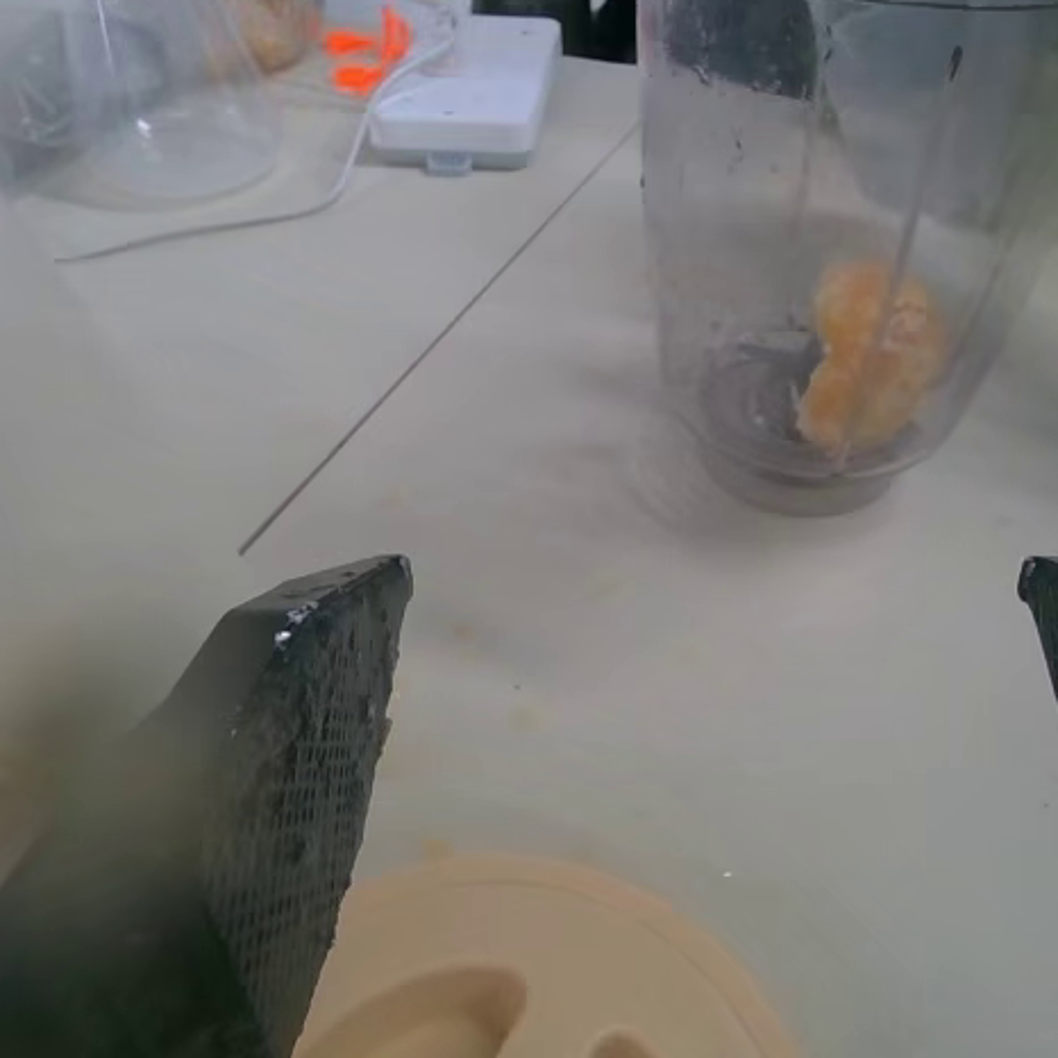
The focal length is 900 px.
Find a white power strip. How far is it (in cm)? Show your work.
Position in the image: (466, 114)
Edges: (389, 95), (548, 95)
Size in pixels = 548 − 389 = 159 px
Physical size ≈ 8.8 cm
Distance = focal length × physical size / size in pixels = 900 × 8.8 / 159 = 49.8 cm
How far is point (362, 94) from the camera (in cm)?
54.5
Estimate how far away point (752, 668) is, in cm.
25.0
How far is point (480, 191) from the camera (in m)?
0.461
